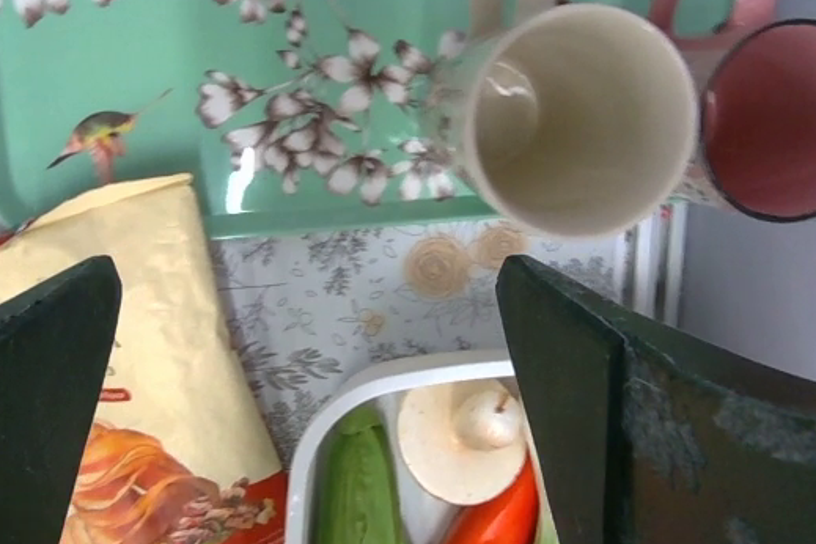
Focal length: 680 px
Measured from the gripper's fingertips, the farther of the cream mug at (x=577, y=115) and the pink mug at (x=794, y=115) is the pink mug.
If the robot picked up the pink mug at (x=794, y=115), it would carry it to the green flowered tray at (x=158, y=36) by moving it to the left in the frame.
